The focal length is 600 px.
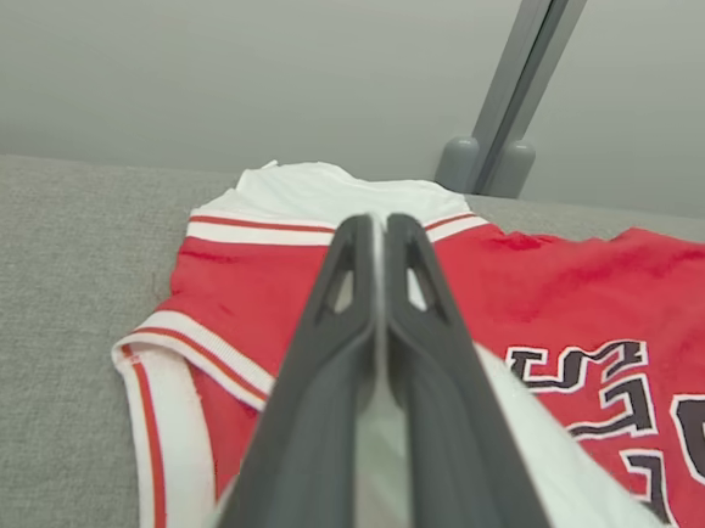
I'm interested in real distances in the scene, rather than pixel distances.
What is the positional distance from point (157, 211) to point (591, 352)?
227mm

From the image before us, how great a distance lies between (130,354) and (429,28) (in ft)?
1.44

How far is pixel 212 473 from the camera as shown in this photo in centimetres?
21.4

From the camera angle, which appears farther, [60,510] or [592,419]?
[592,419]

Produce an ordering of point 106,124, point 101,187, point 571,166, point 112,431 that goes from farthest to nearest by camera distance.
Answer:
point 571,166 → point 106,124 → point 101,187 → point 112,431

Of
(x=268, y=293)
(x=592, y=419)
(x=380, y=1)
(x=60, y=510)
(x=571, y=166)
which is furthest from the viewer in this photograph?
(x=571, y=166)

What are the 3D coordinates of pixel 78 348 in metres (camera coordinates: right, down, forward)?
(-0.106, 0.032, 0.243)

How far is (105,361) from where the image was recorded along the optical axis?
9.46 inches

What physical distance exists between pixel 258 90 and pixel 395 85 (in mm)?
139

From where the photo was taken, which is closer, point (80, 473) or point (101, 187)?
point (80, 473)

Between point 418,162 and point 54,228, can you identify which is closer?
point 54,228

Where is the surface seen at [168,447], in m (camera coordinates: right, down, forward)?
(-0.062, 0.062, 0.216)

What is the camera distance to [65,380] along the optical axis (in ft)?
0.76

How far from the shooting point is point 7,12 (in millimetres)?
528

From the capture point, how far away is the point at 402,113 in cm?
62.3

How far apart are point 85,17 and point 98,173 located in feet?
0.92

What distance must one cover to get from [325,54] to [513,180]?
0.918ft

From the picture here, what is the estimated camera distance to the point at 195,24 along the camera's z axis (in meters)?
0.54

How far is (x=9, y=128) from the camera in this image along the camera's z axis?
615 millimetres

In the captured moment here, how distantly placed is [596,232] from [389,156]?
323 mm

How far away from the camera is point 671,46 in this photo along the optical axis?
1.908 ft

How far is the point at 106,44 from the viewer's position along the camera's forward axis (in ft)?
1.82

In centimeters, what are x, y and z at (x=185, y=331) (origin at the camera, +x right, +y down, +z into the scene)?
(-6.4, 2.6, 24.0)
